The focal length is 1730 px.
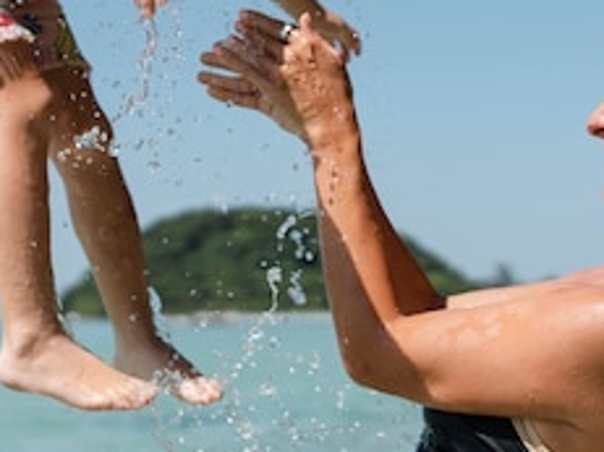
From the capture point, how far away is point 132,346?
3135mm

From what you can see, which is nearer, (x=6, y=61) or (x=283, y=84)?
(x=283, y=84)

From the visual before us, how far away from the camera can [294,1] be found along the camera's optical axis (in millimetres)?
3288

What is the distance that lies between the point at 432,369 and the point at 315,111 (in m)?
0.40

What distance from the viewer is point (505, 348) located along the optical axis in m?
2.26

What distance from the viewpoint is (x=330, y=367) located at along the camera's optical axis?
967 inches

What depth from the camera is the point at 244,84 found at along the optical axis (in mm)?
2475

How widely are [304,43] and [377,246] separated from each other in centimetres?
30

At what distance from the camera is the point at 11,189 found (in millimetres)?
3002

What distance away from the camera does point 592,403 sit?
2.25 metres

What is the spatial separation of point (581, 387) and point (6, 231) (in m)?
1.18

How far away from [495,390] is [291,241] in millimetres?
900

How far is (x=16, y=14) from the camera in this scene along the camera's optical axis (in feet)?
10.3

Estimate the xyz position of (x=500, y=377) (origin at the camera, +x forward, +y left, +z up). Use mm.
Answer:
(2256, -260, -199)

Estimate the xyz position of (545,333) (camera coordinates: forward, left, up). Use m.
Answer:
(2.25, -0.32, -0.14)

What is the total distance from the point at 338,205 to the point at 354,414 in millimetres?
10675

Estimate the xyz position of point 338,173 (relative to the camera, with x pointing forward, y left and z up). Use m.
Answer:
(2.37, -0.05, 0.07)

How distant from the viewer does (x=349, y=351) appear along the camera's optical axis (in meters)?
2.35

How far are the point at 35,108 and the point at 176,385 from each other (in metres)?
0.54

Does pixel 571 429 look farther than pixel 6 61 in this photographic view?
No
